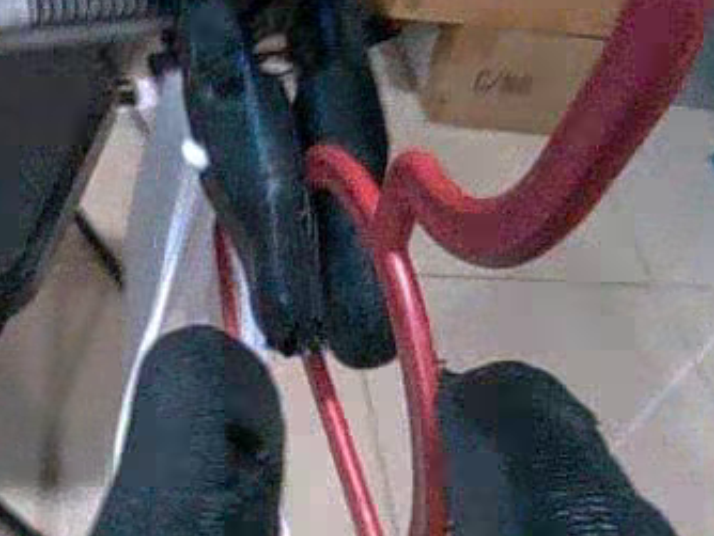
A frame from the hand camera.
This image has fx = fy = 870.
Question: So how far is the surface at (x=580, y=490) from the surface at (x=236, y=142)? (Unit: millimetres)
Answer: 102 mm

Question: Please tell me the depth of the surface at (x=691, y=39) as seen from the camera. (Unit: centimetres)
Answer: 6.6 cm

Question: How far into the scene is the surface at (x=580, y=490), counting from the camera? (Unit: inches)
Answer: 2.8 in

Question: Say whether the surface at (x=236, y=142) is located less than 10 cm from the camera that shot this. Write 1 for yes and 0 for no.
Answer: 0

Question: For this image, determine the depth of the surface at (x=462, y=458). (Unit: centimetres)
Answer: 8.6 cm

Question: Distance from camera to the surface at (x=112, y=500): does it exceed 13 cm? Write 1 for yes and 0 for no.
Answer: 0

